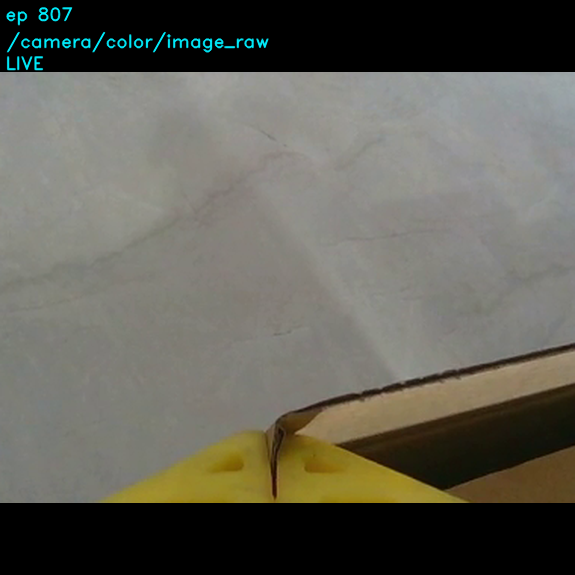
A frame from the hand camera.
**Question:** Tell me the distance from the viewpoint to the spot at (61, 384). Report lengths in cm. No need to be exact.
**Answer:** Around 25 centimetres.

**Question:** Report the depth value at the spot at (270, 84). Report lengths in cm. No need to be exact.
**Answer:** Around 34 centimetres.

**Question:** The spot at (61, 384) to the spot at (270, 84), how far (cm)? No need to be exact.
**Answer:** Around 20 centimetres.

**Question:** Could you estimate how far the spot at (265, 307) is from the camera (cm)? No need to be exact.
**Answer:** Around 28 centimetres.

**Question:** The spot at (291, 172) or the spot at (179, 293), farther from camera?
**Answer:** The spot at (291, 172).

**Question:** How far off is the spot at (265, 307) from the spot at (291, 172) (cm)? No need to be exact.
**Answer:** Around 8 centimetres.

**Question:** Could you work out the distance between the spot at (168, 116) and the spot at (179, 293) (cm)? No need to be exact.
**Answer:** Around 10 centimetres.

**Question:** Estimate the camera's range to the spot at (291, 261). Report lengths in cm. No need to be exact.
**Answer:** Around 30 centimetres.

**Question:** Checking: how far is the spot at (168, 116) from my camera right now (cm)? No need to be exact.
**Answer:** Around 32 centimetres.

